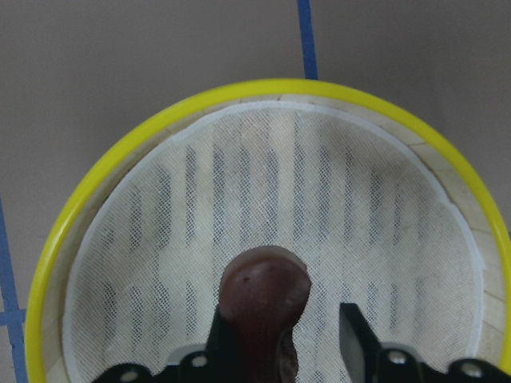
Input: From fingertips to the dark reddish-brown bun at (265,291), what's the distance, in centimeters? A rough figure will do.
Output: 4 centimeters.
